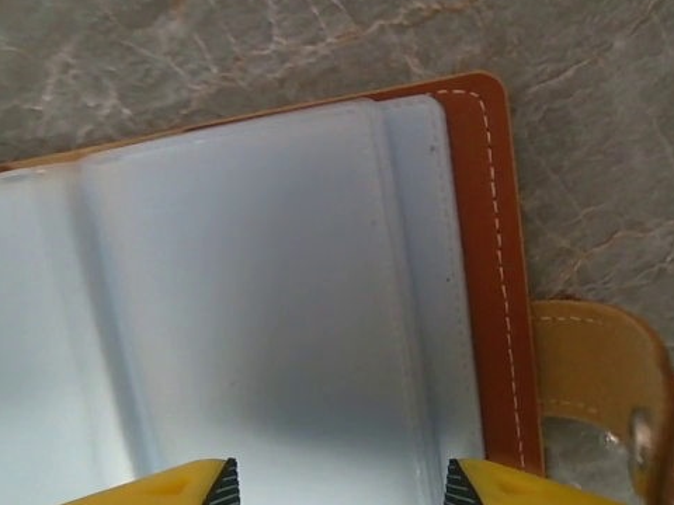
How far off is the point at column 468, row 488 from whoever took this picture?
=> That's 7.9 cm.
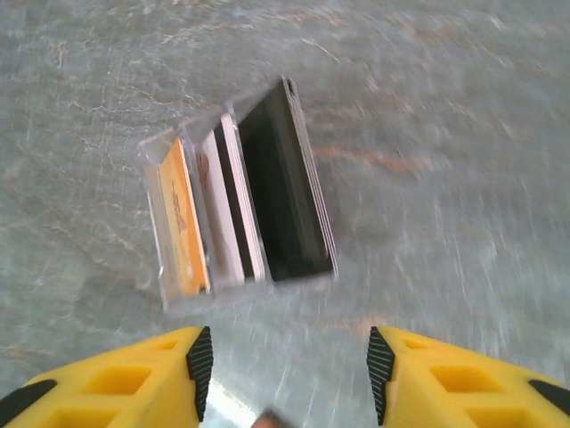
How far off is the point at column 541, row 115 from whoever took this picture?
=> That's 20.0 cm.
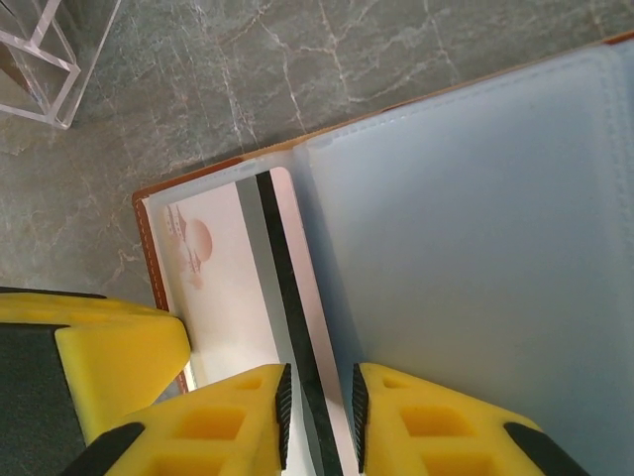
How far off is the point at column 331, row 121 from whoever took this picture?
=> That's 9.2 cm.
